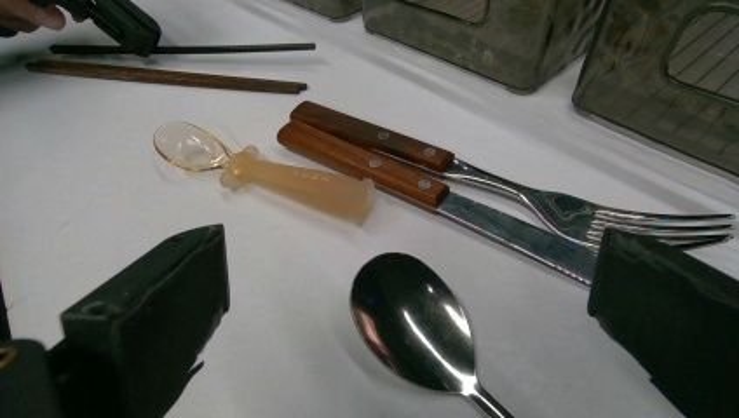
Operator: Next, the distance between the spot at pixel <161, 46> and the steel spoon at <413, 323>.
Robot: They're about 0.307 m apart.
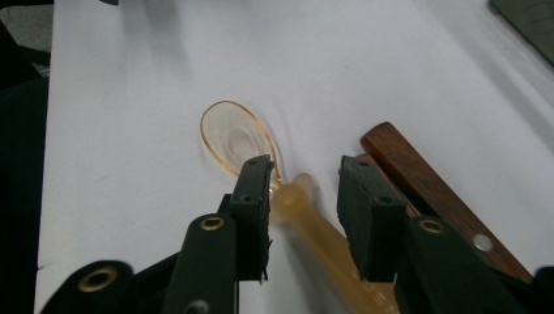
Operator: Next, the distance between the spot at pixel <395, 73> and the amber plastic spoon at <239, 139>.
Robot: They're about 0.089 m apart.
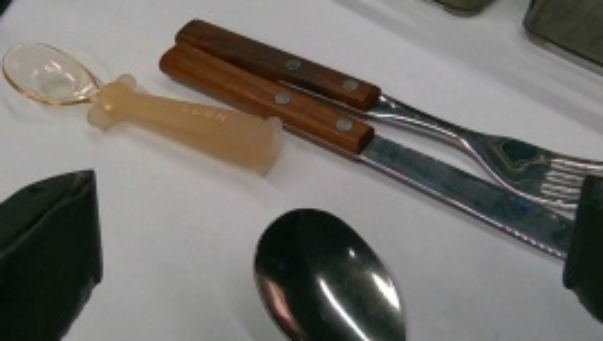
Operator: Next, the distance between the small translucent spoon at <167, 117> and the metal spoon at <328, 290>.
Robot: They're about 0.093 m apart.
